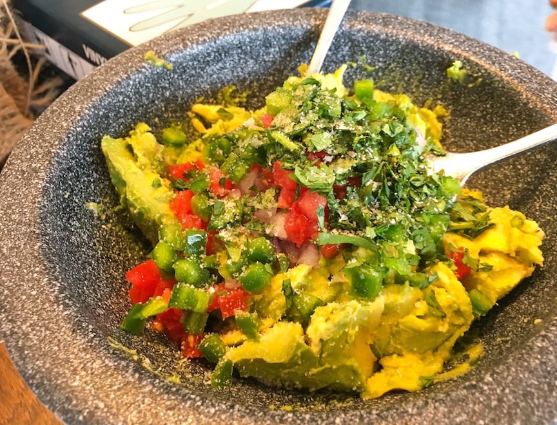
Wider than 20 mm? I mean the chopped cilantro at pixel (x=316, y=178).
No.
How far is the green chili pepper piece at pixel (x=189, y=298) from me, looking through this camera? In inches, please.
10.1 in.
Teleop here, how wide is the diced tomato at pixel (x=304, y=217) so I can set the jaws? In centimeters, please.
1.3 cm.
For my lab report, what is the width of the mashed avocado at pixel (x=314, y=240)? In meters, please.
0.141 m.
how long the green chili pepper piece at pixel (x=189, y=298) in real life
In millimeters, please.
12 mm.
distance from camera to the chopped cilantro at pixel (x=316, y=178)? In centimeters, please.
26.0 cm.
